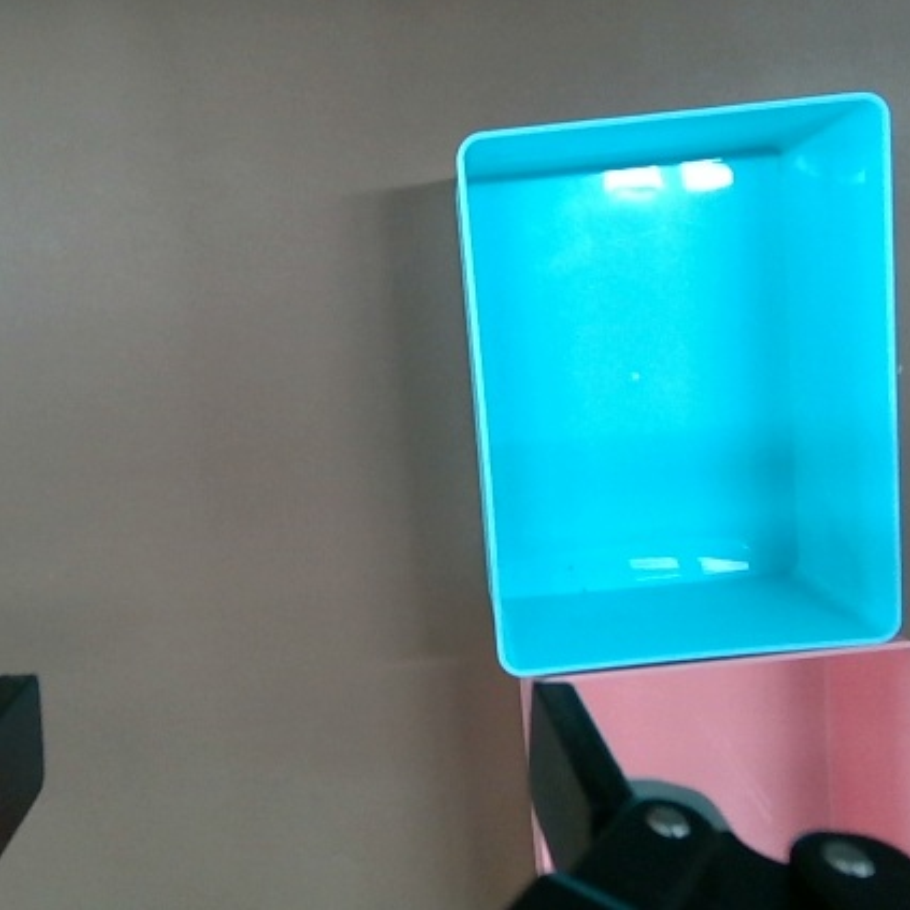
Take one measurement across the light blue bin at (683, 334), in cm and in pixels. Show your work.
Physical span ≈ 24.8 cm
Edges: (476, 401), (892, 368)
Apparent span = √((892 - 476)² + (401 - 368)²) = 417 px
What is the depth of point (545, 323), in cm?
57.2
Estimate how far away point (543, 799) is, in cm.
13.9
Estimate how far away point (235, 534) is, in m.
0.591
